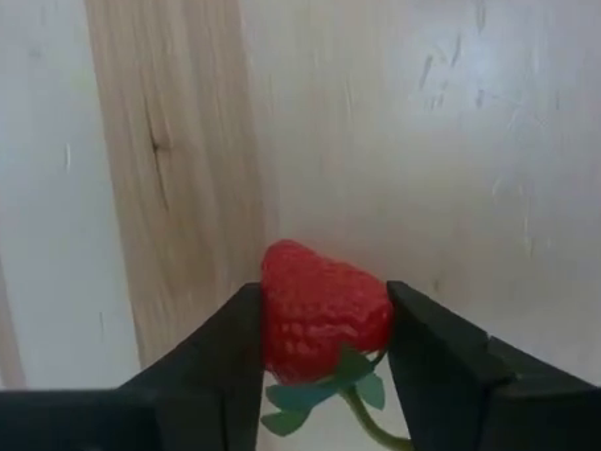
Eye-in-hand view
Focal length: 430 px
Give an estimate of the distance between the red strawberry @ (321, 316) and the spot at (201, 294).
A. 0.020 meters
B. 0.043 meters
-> B
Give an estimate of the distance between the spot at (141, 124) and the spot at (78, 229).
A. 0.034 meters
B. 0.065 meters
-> A
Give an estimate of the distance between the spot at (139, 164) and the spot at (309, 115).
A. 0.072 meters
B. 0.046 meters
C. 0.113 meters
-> B
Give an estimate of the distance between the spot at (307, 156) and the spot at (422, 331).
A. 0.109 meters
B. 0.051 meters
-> B
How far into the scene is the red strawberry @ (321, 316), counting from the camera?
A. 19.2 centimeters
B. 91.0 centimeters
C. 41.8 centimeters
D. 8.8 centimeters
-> D
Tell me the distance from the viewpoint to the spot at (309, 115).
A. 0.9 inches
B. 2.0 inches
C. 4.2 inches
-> C
